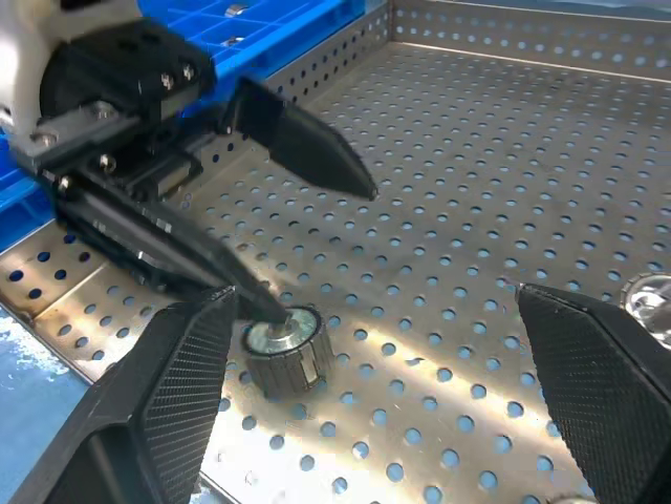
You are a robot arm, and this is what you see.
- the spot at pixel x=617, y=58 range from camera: 0.390 m.
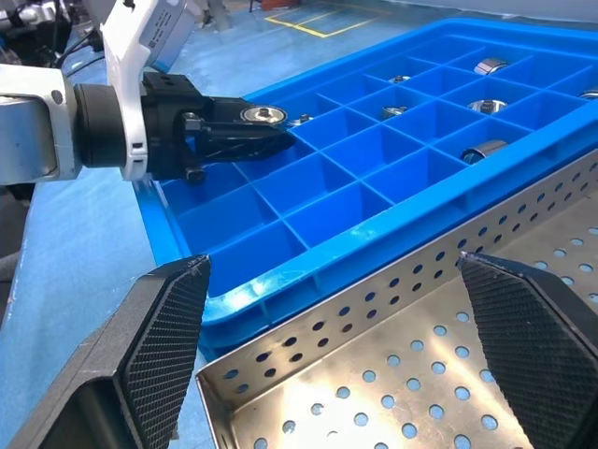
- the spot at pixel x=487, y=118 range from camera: 0.259 m.
